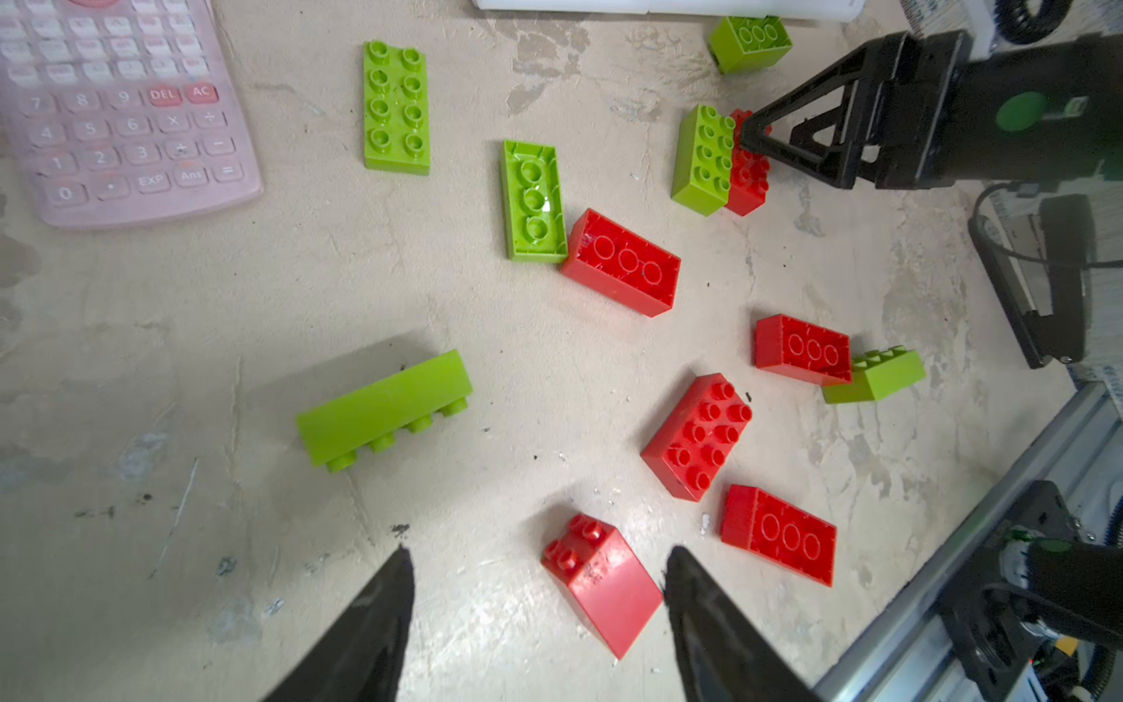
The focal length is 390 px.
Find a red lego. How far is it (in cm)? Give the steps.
Location: (590, 559)
Edges: (575, 604), (637, 559)
Size in pixels = √((637 - 575)² + (604 - 559)²) = 77 px
Real size ≈ 3.3 cm
Depth = focal length × real size / size in pixels = 390 × 3.3 / 77 = 16.7 cm
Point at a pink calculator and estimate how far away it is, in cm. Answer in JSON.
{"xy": [119, 100], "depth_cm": 15.8}
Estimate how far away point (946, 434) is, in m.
0.325
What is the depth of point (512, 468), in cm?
19.7
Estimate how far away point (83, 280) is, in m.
0.154
